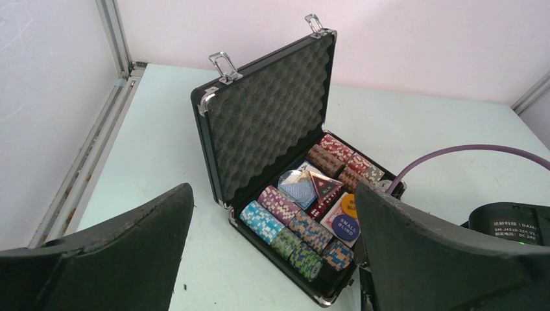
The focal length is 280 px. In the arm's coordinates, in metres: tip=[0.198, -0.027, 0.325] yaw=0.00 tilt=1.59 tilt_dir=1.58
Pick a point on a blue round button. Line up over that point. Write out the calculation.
Blue round button: at (344, 223)
Spot straight below the gripper: below the picture
Offset right in the picture ~ 0.167 m
Offset up in the picture ~ 0.140 m
Picture right, in the arm's axes = (cos(yaw), sin(yaw)) = (cos(0.00), sin(0.00)) = (1.000, 0.000)
Picture up, in the arm's axes = (-sin(yaw), cos(yaw)) = (0.000, 1.000)
Move = offset right * picture right + offset up * picture up = 0.167 * (1.000, 0.000) + 0.140 * (0.000, 1.000) = (0.167, 0.140) m
New position = tip + move = (0.198, -0.027) + (0.167, 0.140) = (0.365, 0.113) m
Length of the move = sqrt(0.167**2 + 0.140**2) = 0.218 m
Lined up before moving (within 0.02 m)? 0.218 >= 0.02, so no
